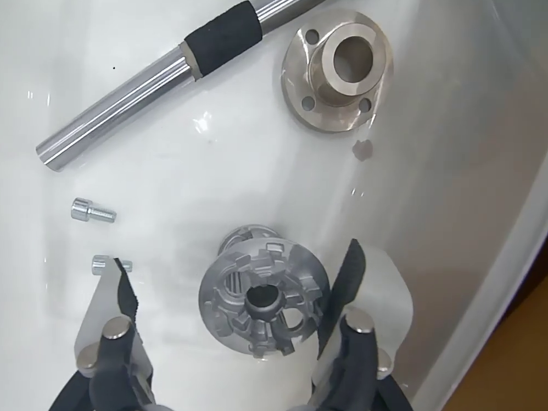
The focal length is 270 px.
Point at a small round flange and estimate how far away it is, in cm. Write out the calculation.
Location: (339, 61)
Opposite edges: (313, 127), (359, 13)
Size in pixels = √((359 - 313)² + (127 - 13)²) = 123 px
Physical size ≈ 6.2 cm
Depth = focal length × physical size / size in pixels = 270 × 6.2 / 123 = 13.6 cm
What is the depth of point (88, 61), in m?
0.146
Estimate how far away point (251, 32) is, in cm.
12.5
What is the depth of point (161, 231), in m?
0.176
